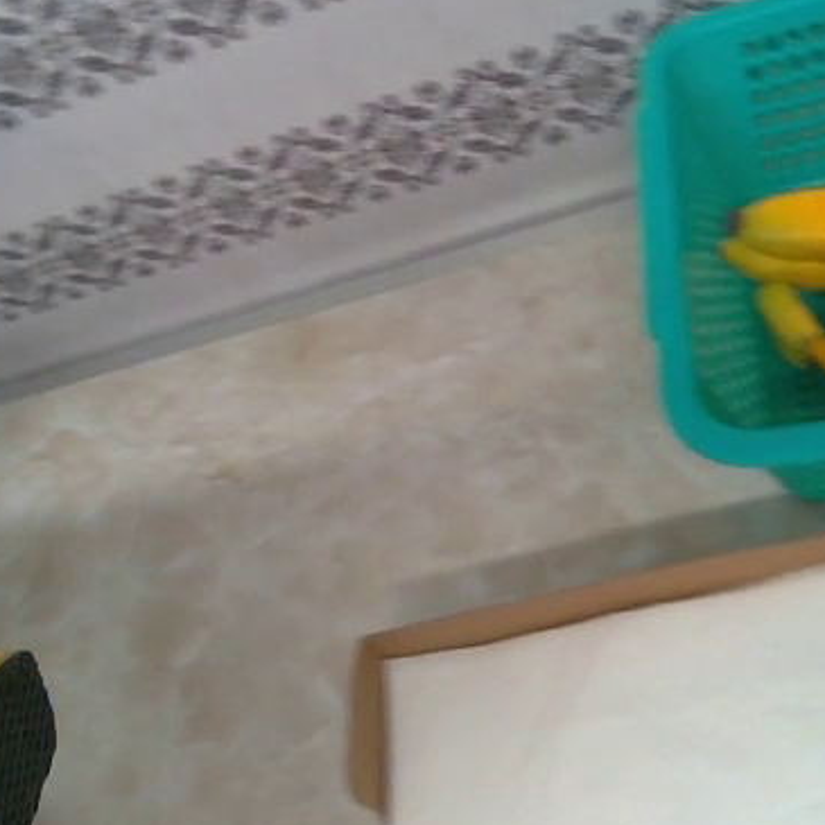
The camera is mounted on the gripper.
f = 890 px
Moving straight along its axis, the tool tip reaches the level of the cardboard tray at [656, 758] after 158 millimeters.
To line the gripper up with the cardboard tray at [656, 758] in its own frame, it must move 198 millimeters down.
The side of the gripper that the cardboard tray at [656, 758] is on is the right.
